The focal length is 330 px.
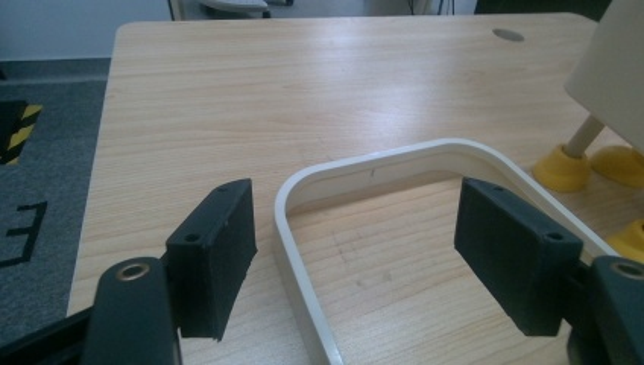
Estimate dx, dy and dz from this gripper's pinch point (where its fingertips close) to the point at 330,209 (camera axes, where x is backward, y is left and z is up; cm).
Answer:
(-11.6, 0.4, -1.1)

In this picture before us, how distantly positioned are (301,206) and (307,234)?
24 mm

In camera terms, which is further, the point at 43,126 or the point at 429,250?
the point at 43,126

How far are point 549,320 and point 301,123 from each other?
0.249m

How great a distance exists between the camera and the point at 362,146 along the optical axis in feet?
0.927

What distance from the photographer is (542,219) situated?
0.075 m

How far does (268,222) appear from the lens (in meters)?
0.218

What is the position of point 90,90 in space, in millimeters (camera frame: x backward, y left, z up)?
(-1276, 906, 359)

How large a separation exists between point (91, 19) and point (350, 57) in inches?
50.26

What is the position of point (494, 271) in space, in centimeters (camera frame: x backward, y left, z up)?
(-8.3, -4.4, -2.3)

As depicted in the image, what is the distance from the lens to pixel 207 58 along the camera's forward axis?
361 millimetres

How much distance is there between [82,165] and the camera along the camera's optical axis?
1.019 m

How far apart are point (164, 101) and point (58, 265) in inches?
29.93

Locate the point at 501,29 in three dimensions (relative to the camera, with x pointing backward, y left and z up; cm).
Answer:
(-52.8, -28.9, 24.7)

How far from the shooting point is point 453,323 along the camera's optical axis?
0.594ft

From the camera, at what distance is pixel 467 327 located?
0.591 ft

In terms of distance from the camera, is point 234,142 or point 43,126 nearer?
point 234,142

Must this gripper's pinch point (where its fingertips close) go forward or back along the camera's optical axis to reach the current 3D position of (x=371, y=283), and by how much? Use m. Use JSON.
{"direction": "forward", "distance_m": 0.079}

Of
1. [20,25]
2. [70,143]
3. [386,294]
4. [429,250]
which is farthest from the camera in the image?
[20,25]

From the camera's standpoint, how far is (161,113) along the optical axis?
286 mm

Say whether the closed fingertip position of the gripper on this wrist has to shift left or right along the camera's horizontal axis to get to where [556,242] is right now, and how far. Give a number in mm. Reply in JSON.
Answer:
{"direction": "right", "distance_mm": 38}

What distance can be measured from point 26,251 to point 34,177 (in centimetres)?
26.9

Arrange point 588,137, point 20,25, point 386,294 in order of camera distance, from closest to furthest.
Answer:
1. point 386,294
2. point 588,137
3. point 20,25

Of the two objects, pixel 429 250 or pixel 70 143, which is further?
pixel 70 143

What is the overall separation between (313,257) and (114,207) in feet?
0.435

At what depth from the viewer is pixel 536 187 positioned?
221mm

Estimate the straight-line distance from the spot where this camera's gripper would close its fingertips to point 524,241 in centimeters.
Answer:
5.4
